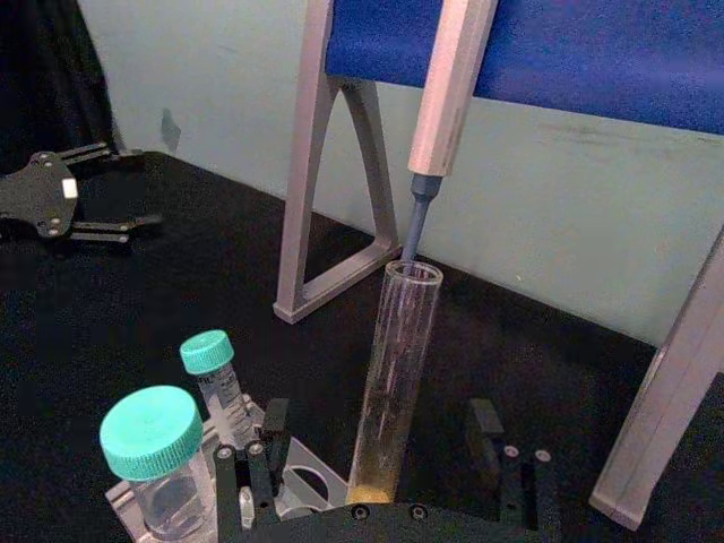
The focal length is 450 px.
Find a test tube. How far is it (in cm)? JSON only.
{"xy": [405, 344], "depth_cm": 14.5}
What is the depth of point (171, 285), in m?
0.452
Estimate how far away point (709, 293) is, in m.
0.200
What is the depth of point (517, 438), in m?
0.298
